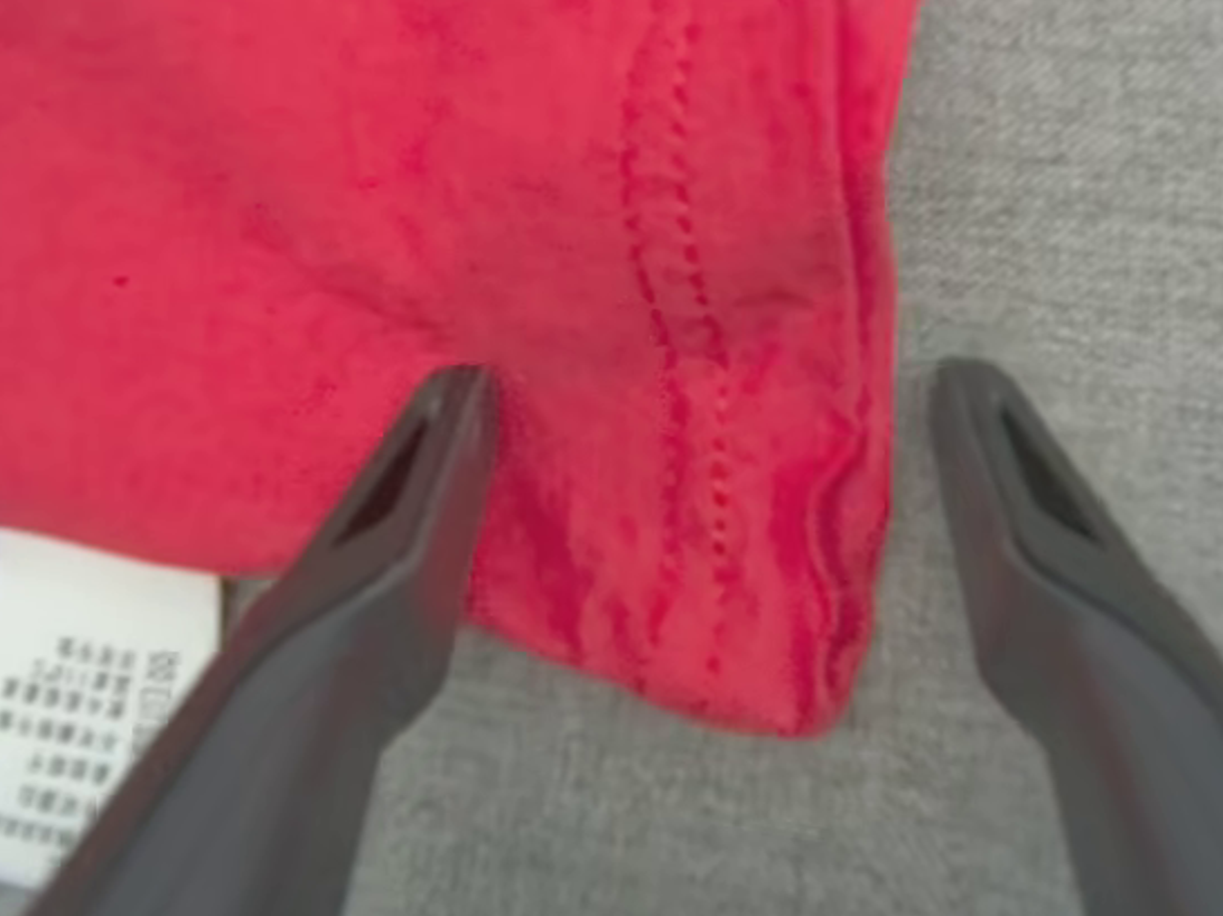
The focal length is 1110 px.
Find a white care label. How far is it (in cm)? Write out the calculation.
Pixel: (97, 628)
Edge pixels: (23, 886), (114, 555)
Size in pixels = √((114 - 23)² + (886 - 555)²) = 343 px
True size ≈ 3.1 cm
Depth = focal length × true size / size in pixels = 1110 × 3.1 / 343 = 10.0 cm
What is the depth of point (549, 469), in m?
0.10
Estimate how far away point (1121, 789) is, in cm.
6.9
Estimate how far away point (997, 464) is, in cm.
8.8
